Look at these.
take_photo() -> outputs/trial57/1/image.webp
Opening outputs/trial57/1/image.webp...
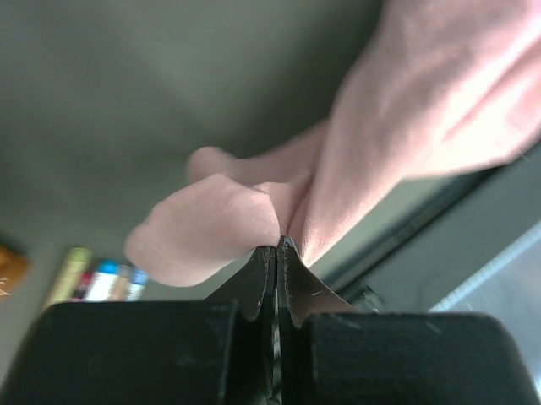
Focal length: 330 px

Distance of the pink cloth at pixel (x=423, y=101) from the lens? approx. 195 millimetres
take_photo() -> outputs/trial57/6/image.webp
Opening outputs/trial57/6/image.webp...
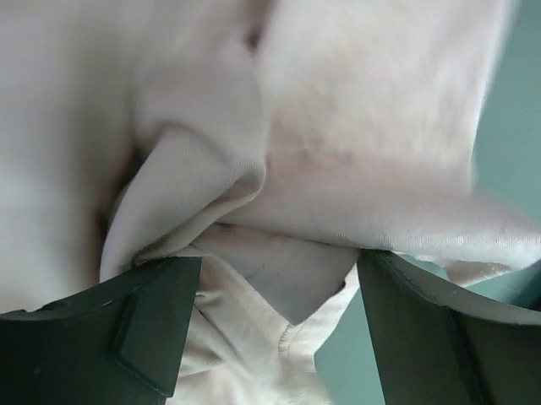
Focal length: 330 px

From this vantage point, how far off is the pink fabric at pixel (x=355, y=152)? approx. 126 millimetres
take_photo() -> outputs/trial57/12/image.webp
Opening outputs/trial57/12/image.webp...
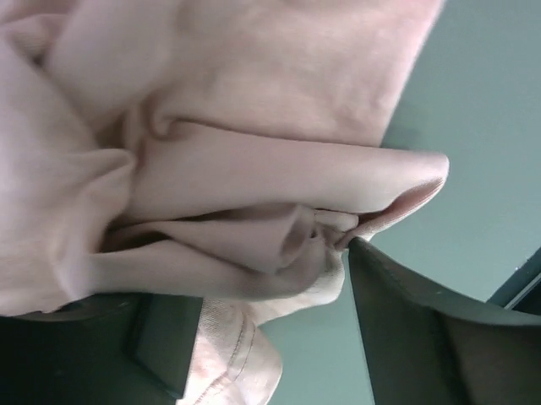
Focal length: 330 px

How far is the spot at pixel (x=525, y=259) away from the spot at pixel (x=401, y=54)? approx. 127 millimetres
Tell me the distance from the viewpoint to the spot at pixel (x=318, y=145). approx. 114 millimetres
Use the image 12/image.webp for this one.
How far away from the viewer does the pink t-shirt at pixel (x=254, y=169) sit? approx. 107 millimetres
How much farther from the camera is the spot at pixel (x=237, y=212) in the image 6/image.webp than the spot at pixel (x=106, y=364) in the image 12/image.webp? 53 millimetres
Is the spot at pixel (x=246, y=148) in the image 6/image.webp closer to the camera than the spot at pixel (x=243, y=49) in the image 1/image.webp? yes
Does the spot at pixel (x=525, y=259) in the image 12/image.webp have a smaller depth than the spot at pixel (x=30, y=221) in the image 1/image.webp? yes
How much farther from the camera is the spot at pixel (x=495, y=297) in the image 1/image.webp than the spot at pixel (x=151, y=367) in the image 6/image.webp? 350 millimetres
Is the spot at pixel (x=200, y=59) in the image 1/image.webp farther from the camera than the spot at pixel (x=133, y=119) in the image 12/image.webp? yes
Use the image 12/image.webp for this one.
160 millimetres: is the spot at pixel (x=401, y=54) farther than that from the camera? no
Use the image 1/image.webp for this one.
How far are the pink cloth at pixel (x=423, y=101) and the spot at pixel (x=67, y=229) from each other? approx. 256 millimetres
